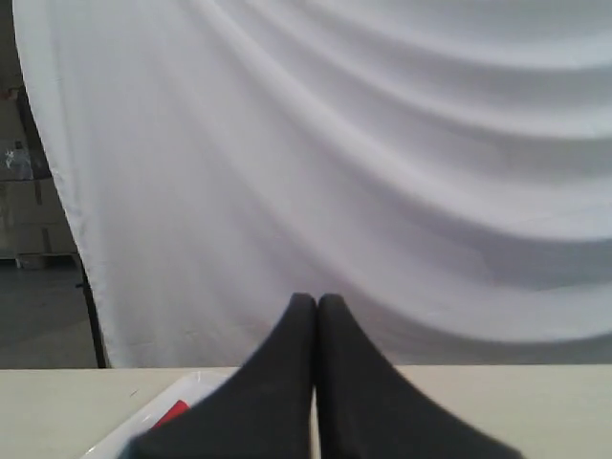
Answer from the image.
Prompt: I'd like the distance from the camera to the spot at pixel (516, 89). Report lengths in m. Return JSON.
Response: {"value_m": 1.093}

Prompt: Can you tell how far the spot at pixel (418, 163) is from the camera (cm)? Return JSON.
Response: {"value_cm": 117.4}

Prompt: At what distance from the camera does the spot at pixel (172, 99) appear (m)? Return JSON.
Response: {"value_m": 1.214}

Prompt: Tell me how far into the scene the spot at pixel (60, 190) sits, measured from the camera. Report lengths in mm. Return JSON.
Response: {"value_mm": 1347}

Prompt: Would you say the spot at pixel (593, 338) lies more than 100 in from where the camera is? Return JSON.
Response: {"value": false}

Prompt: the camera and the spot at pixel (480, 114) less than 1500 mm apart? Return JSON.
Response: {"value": true}

